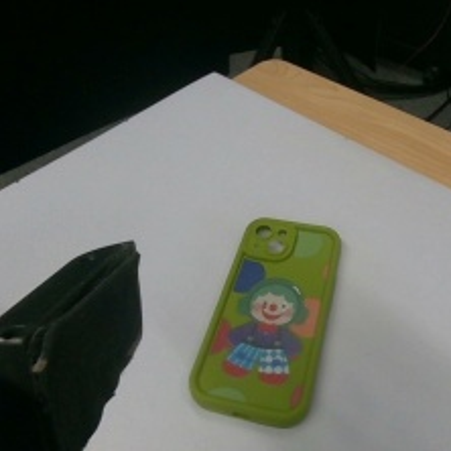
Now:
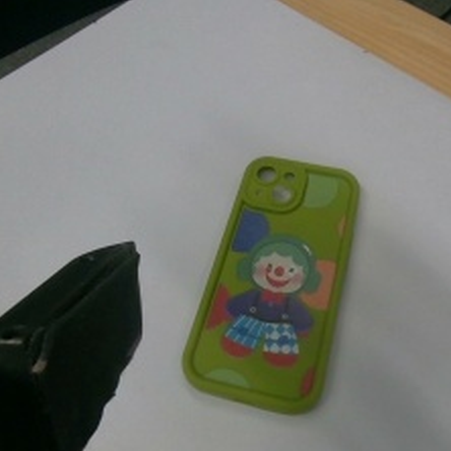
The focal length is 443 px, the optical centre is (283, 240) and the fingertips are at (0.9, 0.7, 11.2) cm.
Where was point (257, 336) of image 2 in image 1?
[254, 360]
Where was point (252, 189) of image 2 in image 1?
[252, 243]
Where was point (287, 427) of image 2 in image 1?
[278, 438]
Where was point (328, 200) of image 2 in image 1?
[314, 250]
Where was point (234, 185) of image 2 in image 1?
[235, 243]
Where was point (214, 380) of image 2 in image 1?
[216, 396]
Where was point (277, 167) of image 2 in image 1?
[272, 226]
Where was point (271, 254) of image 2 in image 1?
[266, 294]
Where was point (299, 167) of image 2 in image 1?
[290, 226]
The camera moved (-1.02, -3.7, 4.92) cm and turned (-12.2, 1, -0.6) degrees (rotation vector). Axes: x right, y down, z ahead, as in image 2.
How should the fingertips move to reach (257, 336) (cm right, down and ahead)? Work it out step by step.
Match in image 1: (254, 360)
Lens distortion: small
Corrected for the turn = (254, 360) rotated by (12.2, -1, 0.6) degrees = (247, 263)
Disparity in y = 263 - 336 = -73 px
Pixels from centre = 263 - 240 = 23 px
Depth = (focal length * move down - pixels from centre * move ahead) / disparity = (443 * (-3.7) - 23 * 4.92) / (-73) = (-1639.1 - 113.16) / (-73) = -1752.26 / (-73) = 24.0 cm
Right of the camera = (x - centre x) * depth / focal length = (257 - 283) * 24.0 / 443 = -1.4 cm
Down from the camera = (y - centre y) * depth / focal length = (336 - 240) * 24.0 / 443 = 5.2 cm
Offset = (right, down, depth) - fingertips = (-1.4, 5.2, 24.0) - (0.9, 0.7, 11.2) = (-2.3, 4.5, 12.8) cm
Between the fingers? no
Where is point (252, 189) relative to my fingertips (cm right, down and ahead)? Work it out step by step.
Match in image 1: (252, 243)
Lens distortion: small
Corrected for the turn = (252, 243) rotated by (12.2, -1, 0.6) degrees = (244, 147)
Disparity in y = 147 - 189 = -42 px
Pixels from centre = 147 - 240 = -93 px
Depth = (focal length * move down - pixels from centre * move ahead) / disparity = (443 * (-3.7) - (-93) * 4.92) / (-42) = (-1639.1 - (-457.56)) / (-42) = -1181.54 / (-42) = 28.1 cm
Right of the camera = (x - centre x) * depth / focal length = (252 - 283) * 28.1 / 443 = -2.0 cm
Down from the camera = (y - centre y) * depth / focal length = (189 - 240) * 28.1 / 443 = -3.2 cm
Offset = (right, down, depth) - fingertips = (-2.0, -3.2, 28.1) - (0.9, 0.7, 11.2) = (-2.9, -3.9, 16.9) cm
Between the fingers? no
